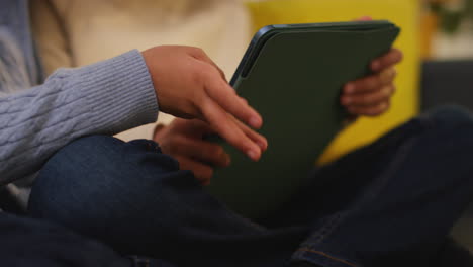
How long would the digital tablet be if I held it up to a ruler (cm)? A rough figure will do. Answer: It measures roughly 23 centimeters.
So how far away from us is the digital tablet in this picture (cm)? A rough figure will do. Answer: The digital tablet sits about 62 centimeters away.
